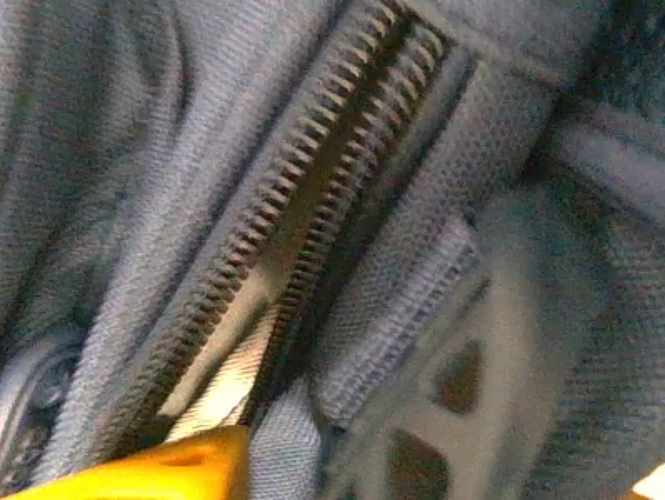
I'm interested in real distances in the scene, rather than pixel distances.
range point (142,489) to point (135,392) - 0.8 inches
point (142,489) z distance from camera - 2.9 inches
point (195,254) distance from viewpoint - 3.3 inches
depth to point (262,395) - 3.8 inches
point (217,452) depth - 3.2 inches
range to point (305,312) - 3.6 inches
